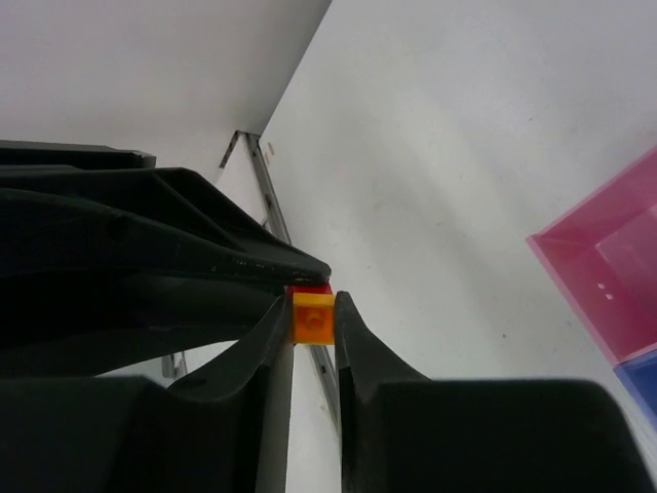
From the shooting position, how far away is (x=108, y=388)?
0.03 m

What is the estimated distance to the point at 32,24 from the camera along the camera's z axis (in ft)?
1.65

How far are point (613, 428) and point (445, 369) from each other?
339 mm

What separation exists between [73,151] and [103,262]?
0.05 metres

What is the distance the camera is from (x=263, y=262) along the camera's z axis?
14.9 centimetres

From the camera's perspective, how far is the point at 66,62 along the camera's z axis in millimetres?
548

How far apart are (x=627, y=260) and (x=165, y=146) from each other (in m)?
0.69

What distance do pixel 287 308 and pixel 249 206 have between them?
0.57 metres

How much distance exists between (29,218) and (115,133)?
647mm

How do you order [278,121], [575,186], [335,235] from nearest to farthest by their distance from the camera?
[575,186]
[335,235]
[278,121]

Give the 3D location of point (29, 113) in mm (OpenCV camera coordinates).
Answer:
(-438, -198, 583)

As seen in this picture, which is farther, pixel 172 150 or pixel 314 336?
pixel 172 150

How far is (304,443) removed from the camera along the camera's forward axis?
0.52m

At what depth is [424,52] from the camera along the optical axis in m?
0.39

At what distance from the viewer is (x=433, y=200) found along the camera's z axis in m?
0.37

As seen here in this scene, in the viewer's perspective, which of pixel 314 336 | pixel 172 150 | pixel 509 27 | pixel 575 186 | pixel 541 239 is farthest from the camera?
pixel 172 150

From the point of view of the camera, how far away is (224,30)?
0.59 metres

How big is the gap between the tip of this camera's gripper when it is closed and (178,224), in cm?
6.1

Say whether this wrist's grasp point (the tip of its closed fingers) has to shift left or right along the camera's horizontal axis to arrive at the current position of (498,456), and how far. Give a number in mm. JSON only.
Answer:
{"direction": "right", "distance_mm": 18}

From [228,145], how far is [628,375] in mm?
710

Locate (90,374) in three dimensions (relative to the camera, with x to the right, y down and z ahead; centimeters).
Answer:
(-7.8, 4.1, 13.1)

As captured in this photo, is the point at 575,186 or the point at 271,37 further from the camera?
the point at 271,37

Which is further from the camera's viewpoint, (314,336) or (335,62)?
(335,62)

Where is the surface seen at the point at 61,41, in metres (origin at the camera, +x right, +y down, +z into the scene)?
(-0.354, -0.273, 0.526)

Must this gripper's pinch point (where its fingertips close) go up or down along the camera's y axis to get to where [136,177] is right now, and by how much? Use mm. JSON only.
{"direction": "up", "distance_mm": 46}

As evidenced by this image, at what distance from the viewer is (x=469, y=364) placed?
1.082 ft

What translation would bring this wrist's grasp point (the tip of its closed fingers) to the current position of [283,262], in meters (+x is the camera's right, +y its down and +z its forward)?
(-0.013, -0.014, 0.006)
